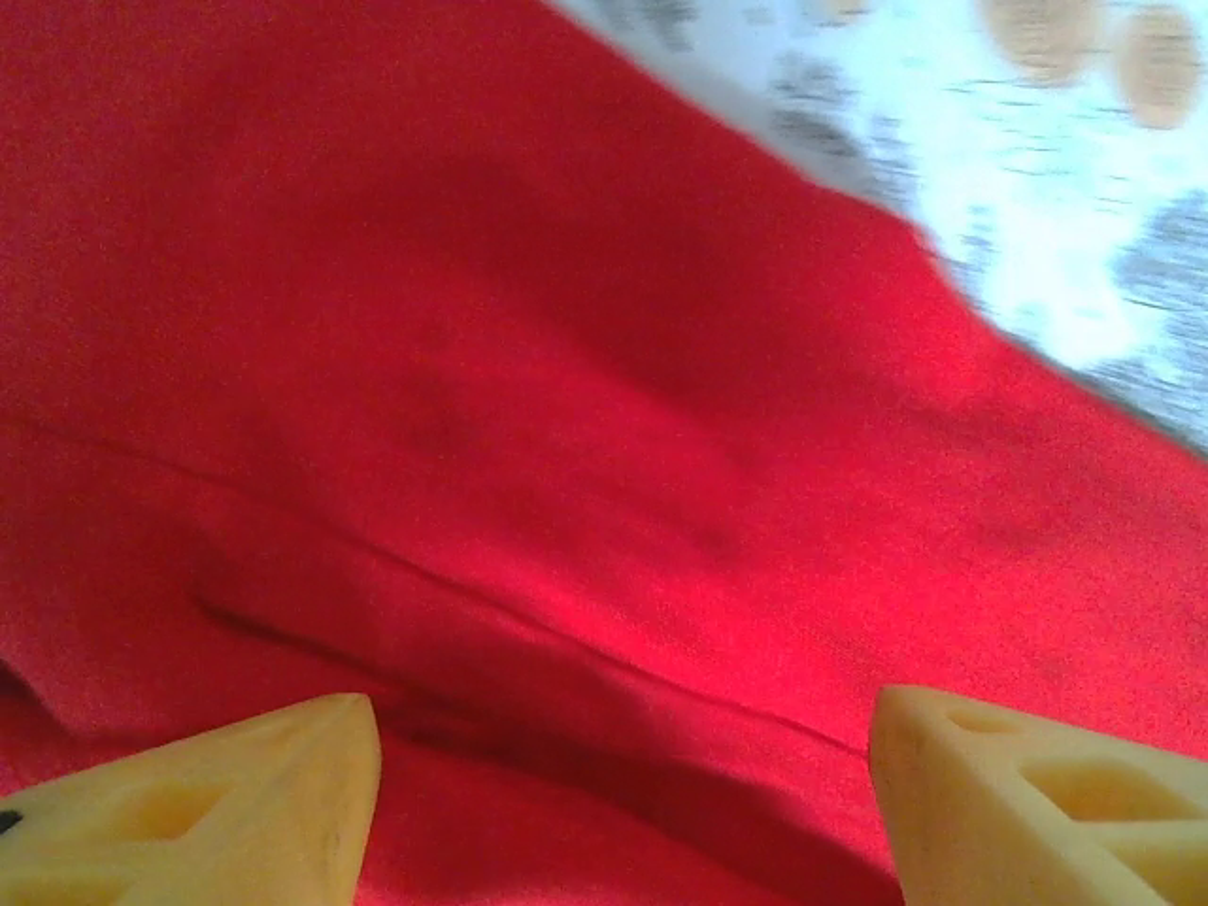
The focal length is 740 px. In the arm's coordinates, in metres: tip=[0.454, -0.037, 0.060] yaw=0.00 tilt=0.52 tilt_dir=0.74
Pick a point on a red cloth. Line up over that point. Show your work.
Red cloth: at (446, 382)
Spot straight below the gripper: (542, 633)
Error right in the image ≈ -0.013 m
Error up in the image ≈ 0.043 m
Image right, in the arm's axes = (cos(yaw), sin(yaw)) = (cos(0.00), sin(0.00)) = (1.000, 0.000)
Image up, in the arm's axes = (-sin(yaw), cos(yaw)) = (0.000, 1.000)
Move = error right × image right + error up × image up = -0.013 × (1.000, 0.000) + 0.043 × (0.000, 1.000) = (-0.013, 0.043) m
Goal = tip + move = (0.454, -0.037) + (-0.013, 0.043) = (0.441, 0.006) m
Distance to move = √((-0.013)² + 0.043²) = 0.045 m
Lined up before moving (within 0.02 m)? 0.045 ≥ 0.02, so no
